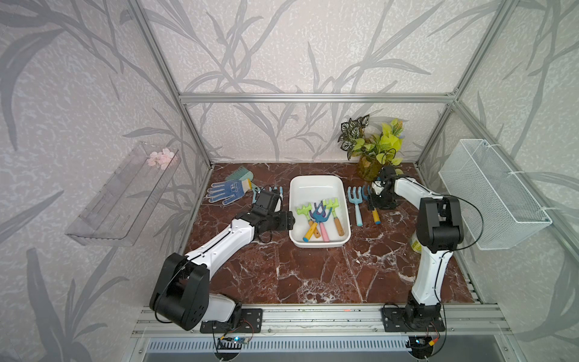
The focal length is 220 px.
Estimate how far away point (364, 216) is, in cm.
101.1
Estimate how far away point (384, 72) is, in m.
0.903
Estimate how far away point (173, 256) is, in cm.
44.9
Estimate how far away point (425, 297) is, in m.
0.634
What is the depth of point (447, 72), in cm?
90.1
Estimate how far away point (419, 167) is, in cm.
126.0
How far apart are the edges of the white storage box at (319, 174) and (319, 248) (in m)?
0.347
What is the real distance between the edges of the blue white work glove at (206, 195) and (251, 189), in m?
0.225
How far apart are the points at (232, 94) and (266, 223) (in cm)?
61.4
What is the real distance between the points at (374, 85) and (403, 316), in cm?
88.9
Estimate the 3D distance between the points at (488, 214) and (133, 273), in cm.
124.0
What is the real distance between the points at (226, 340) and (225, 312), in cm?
17.9
